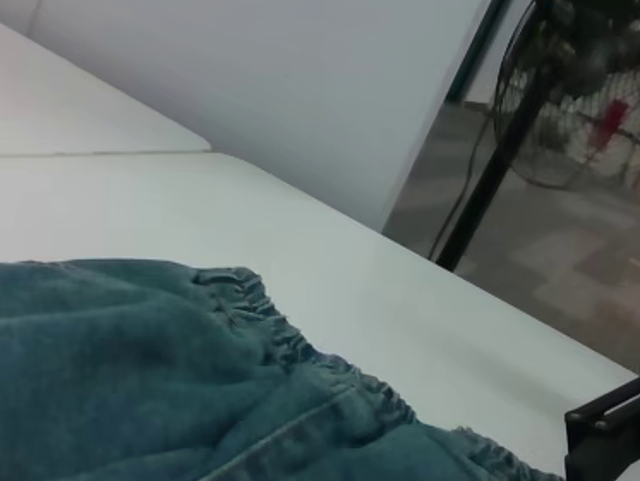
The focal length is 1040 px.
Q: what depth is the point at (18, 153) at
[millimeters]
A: 638 millimeters
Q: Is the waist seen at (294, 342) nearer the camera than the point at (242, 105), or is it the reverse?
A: the waist seen at (294, 342)
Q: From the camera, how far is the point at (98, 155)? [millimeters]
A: 705 millimeters
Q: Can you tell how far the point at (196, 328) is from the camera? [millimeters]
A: 420 millimeters
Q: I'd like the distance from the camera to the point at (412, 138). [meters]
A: 0.867 meters
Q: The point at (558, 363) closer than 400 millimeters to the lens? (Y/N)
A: N
